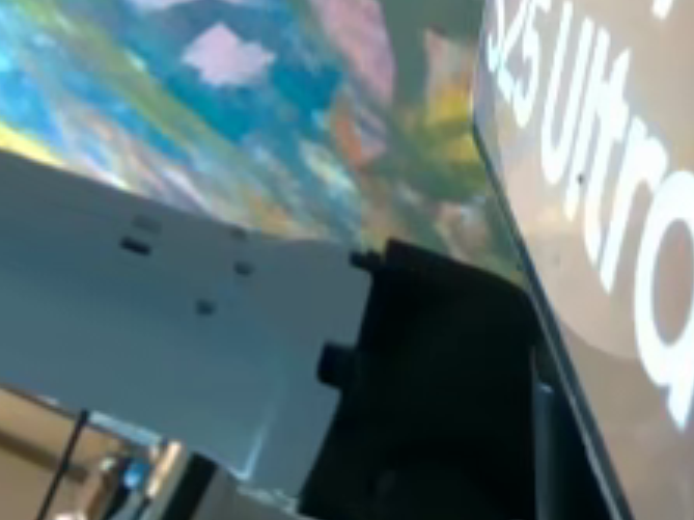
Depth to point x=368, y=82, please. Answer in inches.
47.0 inches
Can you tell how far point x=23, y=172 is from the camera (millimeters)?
307 millimeters
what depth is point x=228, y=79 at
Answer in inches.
51.9 inches
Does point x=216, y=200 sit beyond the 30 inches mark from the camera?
yes
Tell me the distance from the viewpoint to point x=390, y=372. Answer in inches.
11.6 inches
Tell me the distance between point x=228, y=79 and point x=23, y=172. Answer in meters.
1.032 meters
